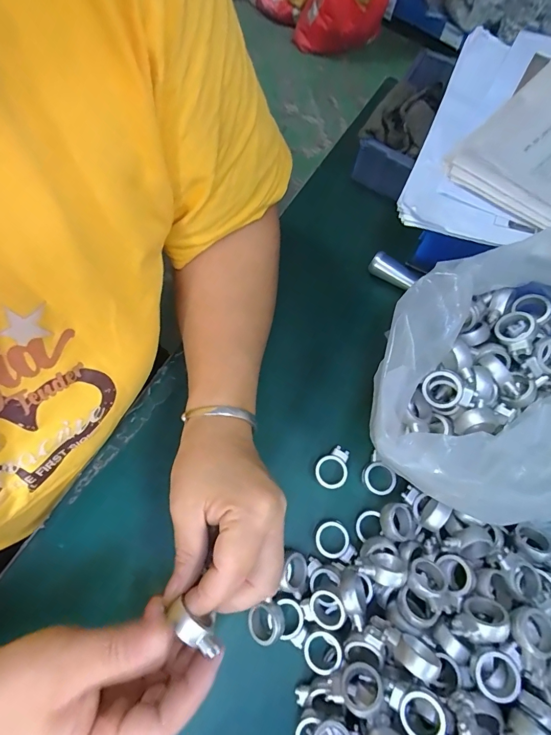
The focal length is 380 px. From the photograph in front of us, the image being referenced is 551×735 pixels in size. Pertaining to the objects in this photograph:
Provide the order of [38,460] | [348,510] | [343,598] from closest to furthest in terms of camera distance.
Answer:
[38,460], [343,598], [348,510]

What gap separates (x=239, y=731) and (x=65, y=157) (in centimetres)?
35.2

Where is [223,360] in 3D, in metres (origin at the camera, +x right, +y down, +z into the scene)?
(-0.037, -0.005, 0.267)

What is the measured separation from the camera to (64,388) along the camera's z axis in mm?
213

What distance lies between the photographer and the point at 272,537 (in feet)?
0.70

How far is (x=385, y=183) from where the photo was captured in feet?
1.25

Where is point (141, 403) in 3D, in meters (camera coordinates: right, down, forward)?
(-0.112, 0.030, 0.318)

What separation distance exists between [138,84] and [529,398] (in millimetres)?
290

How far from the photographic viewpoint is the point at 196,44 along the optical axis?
170 millimetres

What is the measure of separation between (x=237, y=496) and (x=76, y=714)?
4.71 inches

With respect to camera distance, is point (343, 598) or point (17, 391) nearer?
point (17, 391)

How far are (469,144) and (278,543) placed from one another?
1.048 feet

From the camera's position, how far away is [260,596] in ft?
0.68

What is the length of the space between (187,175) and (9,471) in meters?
0.20

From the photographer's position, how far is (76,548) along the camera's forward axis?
28.5 centimetres

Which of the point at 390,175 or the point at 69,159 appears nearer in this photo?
the point at 69,159

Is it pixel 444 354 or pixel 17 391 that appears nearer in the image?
pixel 17 391

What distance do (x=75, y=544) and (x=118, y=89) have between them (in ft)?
0.96

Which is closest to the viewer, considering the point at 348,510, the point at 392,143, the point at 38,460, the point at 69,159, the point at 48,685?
the point at 69,159

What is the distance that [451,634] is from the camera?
244 mm

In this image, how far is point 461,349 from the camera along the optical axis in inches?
10.07

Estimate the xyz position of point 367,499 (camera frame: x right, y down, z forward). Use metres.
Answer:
(0.073, 0.104, 0.301)

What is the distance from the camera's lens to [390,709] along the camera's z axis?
232 millimetres
